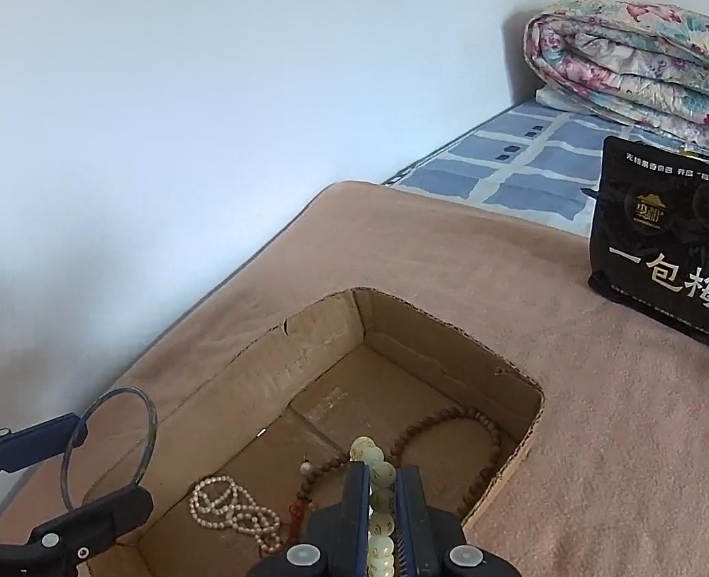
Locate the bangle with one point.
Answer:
(109,446)

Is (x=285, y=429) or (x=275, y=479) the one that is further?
(x=285, y=429)

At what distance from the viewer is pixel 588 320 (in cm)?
32.2

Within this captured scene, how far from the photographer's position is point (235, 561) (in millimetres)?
211

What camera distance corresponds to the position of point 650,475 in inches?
8.02

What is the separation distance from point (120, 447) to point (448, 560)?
336mm

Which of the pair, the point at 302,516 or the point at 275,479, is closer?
the point at 302,516

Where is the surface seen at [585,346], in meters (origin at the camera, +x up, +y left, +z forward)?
(-0.041, -0.186, 0.300)

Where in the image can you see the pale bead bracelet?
(380, 514)

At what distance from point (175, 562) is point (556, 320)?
0.35m

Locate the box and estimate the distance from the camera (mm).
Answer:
(440, 340), 268 mm

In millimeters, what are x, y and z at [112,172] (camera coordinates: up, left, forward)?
(119, 227, 342)

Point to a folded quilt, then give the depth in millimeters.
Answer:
[671,74], 627 millimeters

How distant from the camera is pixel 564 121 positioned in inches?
31.13

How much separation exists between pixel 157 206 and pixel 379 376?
27.9cm

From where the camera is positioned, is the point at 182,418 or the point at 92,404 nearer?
the point at 182,418

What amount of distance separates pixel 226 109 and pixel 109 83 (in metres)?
0.14

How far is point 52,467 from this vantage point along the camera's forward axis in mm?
300

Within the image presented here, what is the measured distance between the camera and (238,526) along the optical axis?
0.23m

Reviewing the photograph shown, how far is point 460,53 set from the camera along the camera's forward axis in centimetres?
70.7

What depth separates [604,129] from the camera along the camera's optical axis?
74.2 centimetres
